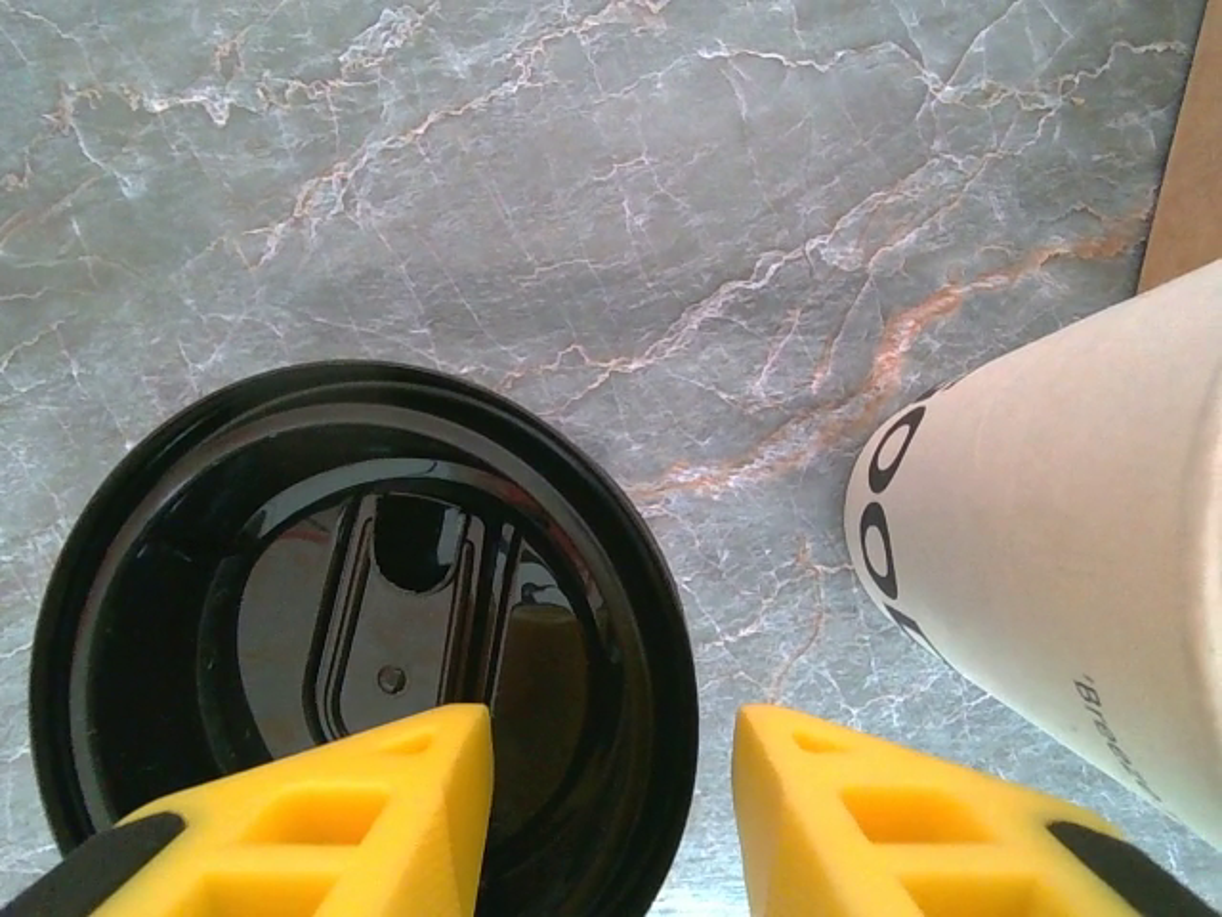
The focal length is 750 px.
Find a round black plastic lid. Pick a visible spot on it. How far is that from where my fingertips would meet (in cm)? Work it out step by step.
Where the fingertips would meet: at (611, 738), depth ~ 9.4 cm
Round black plastic lid: at (340, 549), depth ~ 12.0 cm
Forward = object depth - fingertip depth = 12.0 - 9.4 = 2.6 cm
Right of the fingertips ~ -4.3 cm
Down from the fingertips ~ -2.0 cm
Total distance = sqrt(forward**2 + right**2 + down**2) = sqrt(2.6**2 + (-4.3)**2 + (-2.0)**2) = 5.4 cm
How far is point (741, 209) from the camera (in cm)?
17.3
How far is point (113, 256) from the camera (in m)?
0.163
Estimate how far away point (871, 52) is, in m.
0.176
